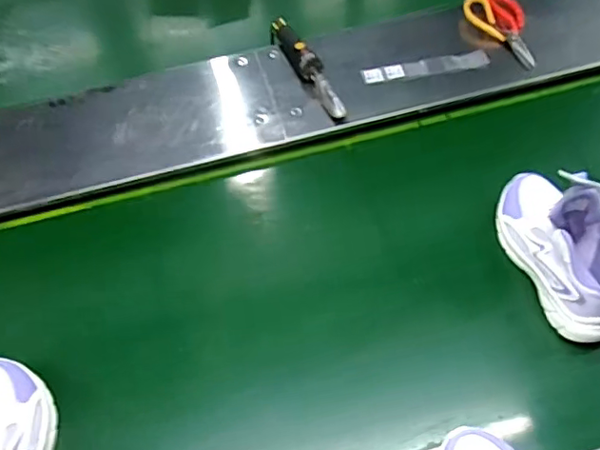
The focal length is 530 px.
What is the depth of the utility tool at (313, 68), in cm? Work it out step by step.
Opposite edges: (273, 20), (346, 117)
Physical size across the line of sight ≈ 20.7 cm
Apparent size = √((346 - 273)² + (117 - 20)²) = 121 px
Distance = focal length · physical size / apparent size = 530 · 20.7 / 121 = 90.7 cm
